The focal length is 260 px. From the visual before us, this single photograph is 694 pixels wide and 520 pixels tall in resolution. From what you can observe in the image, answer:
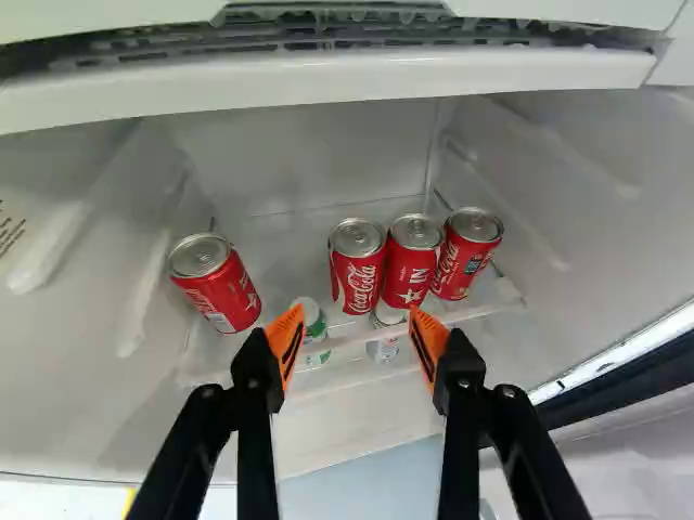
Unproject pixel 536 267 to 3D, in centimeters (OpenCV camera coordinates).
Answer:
(19.9, -0.3, 28.6)

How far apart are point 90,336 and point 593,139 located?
1.303ft

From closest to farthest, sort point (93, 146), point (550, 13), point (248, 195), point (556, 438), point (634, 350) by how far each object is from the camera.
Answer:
point (550, 13) < point (93, 146) < point (634, 350) < point (556, 438) < point (248, 195)

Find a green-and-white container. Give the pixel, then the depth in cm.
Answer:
[317,328], 35.4 cm

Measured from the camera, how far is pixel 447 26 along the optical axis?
4.12 inches

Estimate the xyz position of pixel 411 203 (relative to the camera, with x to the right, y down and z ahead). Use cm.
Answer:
(10.2, -12.6, 48.6)

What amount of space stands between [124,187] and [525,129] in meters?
0.381

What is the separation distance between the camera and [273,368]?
0.419 feet

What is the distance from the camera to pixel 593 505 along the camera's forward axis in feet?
0.715

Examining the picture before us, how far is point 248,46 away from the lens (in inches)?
3.74

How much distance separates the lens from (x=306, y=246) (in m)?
0.476

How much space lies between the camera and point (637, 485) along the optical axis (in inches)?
6.93

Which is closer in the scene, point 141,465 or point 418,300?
point 141,465

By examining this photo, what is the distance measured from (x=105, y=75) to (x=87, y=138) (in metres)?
0.151

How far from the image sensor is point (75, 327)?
0.157 metres

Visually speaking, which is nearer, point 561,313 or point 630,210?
point 630,210

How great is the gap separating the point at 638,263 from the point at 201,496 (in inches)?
12.11

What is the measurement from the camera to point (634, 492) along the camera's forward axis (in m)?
0.178
